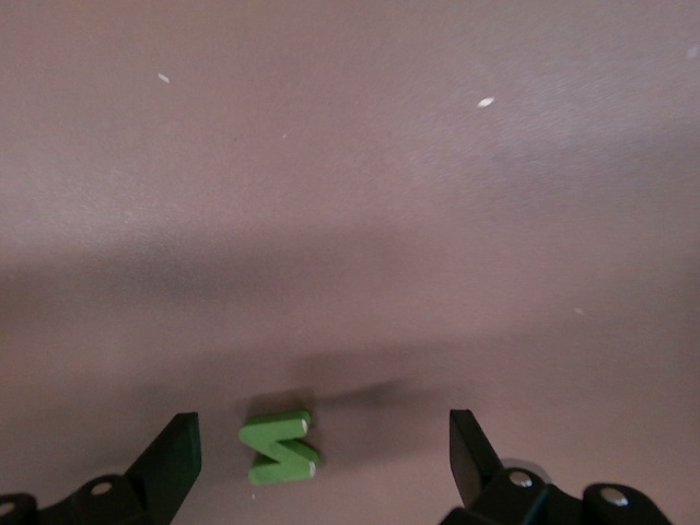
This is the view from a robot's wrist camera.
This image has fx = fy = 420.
> How far does the camera sit from the surface at (x=324, y=136)?
roughly 178mm
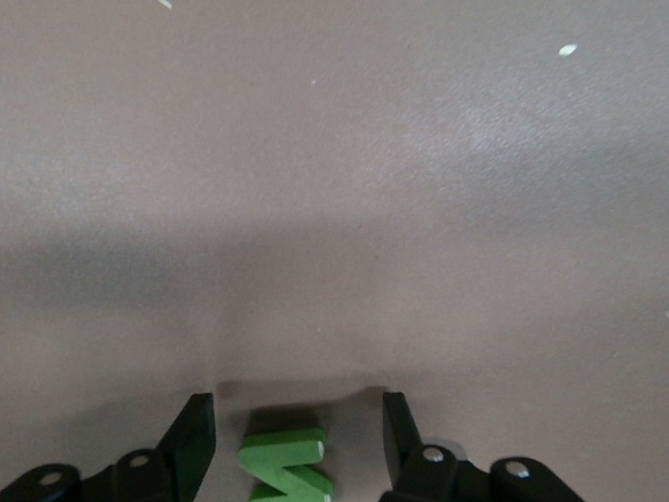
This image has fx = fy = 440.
> How far does the camera sit from the surface at (x=309, y=33)?
roughly 146mm
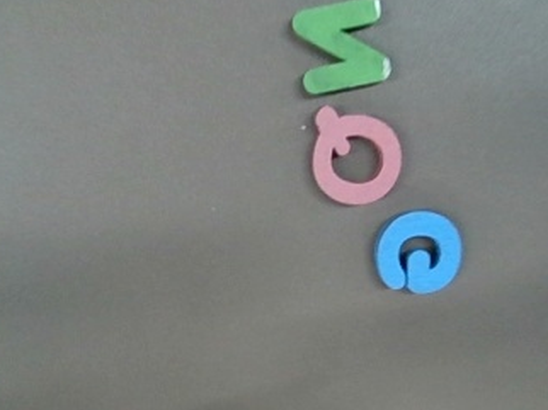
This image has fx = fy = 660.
> How far does the camera sit from the surface at (x=67, y=53)?
roughly 241mm
